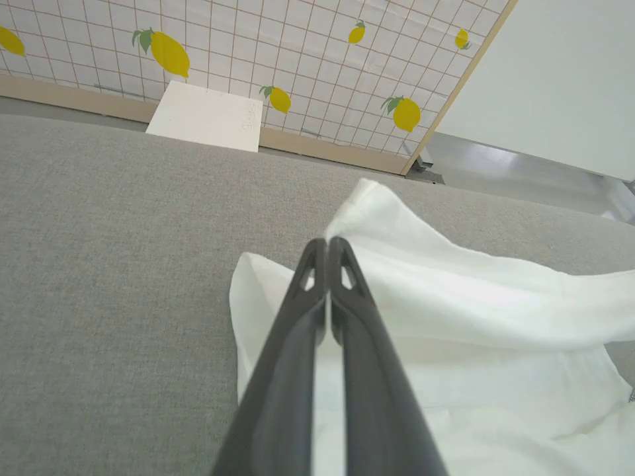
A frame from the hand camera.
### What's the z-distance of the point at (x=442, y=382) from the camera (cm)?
Around 22.6 centimeters.

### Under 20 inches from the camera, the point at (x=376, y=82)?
Nope.

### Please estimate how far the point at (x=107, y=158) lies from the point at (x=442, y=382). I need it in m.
Around 0.327 meters.

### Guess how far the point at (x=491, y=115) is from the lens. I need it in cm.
Around 110.5 centimeters.

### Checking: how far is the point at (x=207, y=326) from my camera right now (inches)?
Around 8.6 inches.

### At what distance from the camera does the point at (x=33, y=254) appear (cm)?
Around 21.6 centimeters.

